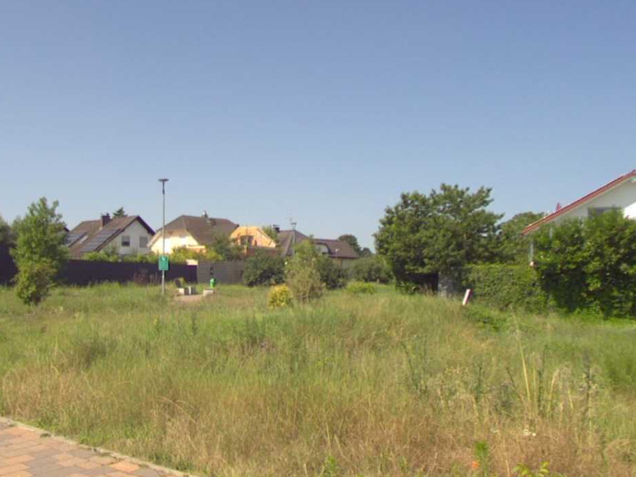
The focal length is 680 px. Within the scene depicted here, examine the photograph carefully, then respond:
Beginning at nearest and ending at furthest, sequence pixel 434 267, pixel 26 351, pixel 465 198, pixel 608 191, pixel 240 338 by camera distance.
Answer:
1. pixel 26 351
2. pixel 240 338
3. pixel 434 267
4. pixel 465 198
5. pixel 608 191

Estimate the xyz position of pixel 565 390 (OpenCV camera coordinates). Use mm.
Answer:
(5104, 3148, 15763)

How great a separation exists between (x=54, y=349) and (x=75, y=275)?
96.7 ft

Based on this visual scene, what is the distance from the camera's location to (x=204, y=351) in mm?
9557

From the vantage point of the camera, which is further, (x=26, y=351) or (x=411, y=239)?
(x=411, y=239)

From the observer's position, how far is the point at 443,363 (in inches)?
601

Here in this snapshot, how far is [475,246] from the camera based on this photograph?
1595 inches

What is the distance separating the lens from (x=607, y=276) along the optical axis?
121ft

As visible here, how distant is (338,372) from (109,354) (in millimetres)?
6048

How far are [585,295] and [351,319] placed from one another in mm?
22121

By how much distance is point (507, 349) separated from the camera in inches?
895

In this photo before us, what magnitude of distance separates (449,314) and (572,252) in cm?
1175

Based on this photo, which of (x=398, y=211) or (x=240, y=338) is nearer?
(x=240, y=338)

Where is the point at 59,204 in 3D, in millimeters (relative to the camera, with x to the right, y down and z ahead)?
(-11709, -1542, 29424)

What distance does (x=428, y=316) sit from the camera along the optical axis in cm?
2594

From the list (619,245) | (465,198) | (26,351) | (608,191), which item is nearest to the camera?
(26,351)

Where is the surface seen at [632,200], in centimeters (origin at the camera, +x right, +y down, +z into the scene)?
(2029, -238, 5037)

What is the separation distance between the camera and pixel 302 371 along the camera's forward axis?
12893mm

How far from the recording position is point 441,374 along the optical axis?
14.0 meters

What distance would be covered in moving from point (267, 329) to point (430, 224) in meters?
28.3

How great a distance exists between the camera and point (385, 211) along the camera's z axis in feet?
140

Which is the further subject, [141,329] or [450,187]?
[450,187]

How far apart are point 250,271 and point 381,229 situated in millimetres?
15035
